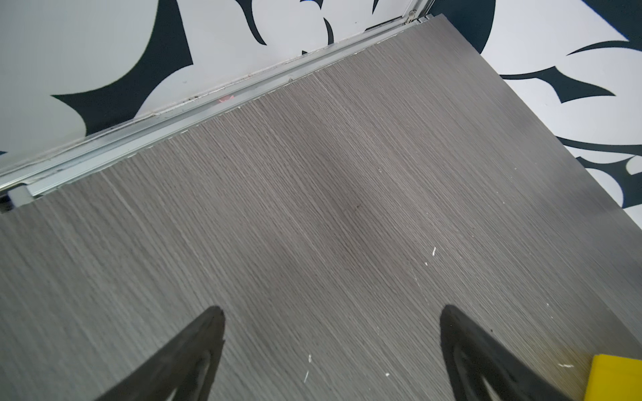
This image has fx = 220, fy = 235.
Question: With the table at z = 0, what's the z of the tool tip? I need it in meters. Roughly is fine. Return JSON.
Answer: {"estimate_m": 0.10}

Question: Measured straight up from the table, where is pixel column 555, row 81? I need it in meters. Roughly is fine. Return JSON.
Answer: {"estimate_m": 0.05}

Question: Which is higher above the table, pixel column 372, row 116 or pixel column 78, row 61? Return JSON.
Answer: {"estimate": "pixel column 78, row 61"}

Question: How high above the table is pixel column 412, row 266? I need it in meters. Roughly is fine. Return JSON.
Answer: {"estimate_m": 0.00}

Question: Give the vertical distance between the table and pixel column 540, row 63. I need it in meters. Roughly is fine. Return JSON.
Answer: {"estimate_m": 0.05}

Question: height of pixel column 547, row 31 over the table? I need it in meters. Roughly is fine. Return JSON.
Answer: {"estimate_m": 0.08}

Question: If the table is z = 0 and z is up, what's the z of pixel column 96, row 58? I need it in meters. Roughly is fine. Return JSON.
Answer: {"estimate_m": 0.02}

